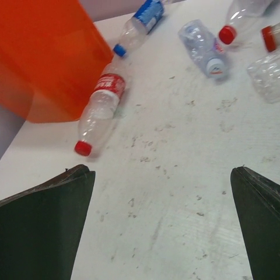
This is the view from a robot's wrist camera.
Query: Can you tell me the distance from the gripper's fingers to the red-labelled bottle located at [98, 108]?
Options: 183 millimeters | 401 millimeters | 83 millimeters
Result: 401 millimeters
